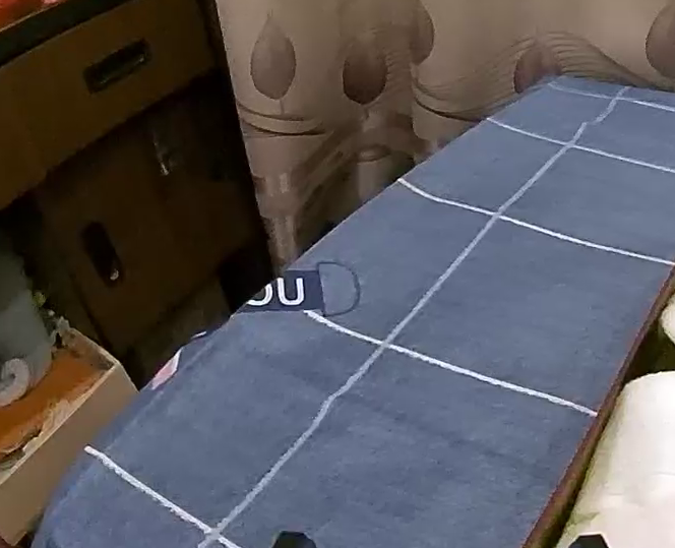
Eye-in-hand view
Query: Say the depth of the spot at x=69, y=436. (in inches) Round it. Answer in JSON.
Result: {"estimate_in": 29}
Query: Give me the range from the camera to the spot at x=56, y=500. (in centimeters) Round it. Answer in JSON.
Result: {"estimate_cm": 26}
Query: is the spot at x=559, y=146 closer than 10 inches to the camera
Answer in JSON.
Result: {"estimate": false}
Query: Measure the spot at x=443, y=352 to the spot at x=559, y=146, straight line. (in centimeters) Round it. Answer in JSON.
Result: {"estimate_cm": 24}
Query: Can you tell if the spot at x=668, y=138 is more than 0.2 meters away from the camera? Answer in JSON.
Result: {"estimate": true}
